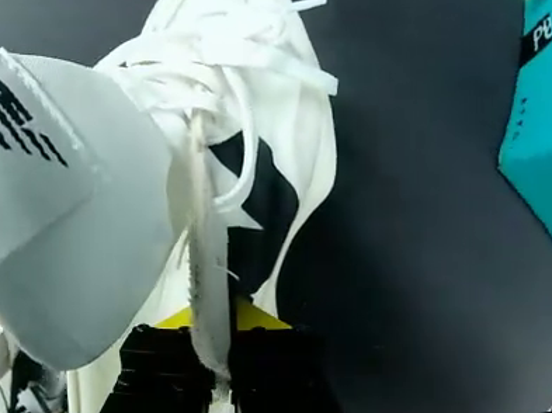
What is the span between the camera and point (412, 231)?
0.222 meters

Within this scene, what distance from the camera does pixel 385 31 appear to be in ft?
0.737

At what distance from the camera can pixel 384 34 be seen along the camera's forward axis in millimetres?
225

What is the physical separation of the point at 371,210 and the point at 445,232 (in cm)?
7.3

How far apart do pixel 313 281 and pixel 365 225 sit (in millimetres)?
58

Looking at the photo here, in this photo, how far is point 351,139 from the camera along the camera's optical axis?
0.734ft

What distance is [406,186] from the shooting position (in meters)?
0.222

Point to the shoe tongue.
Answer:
(40, 170)

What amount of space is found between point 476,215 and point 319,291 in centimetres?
15.6

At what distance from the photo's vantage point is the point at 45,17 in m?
0.231

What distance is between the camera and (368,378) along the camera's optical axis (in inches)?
8.67

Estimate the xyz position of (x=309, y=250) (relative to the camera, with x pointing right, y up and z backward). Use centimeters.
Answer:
(2.6, -3.3, -22.3)

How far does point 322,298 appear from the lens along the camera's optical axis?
222mm

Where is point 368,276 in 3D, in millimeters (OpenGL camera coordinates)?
(74, -54, -222)

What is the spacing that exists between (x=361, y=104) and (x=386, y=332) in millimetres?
185
